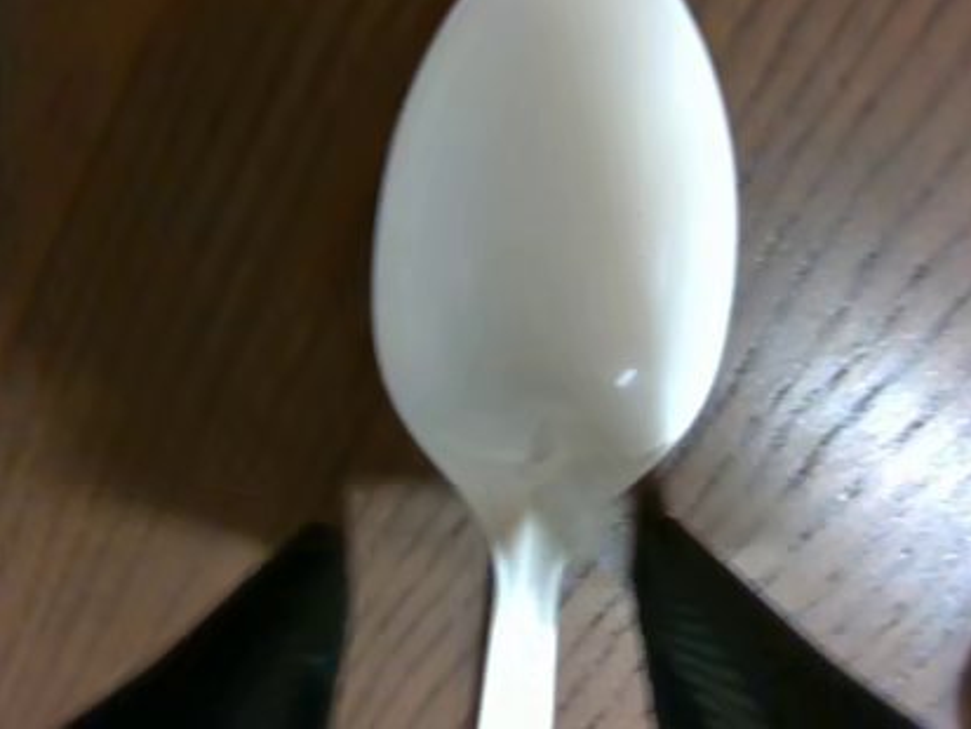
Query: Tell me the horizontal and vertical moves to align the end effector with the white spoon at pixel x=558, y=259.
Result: 0.9 cm to the right, then 4.1 cm up
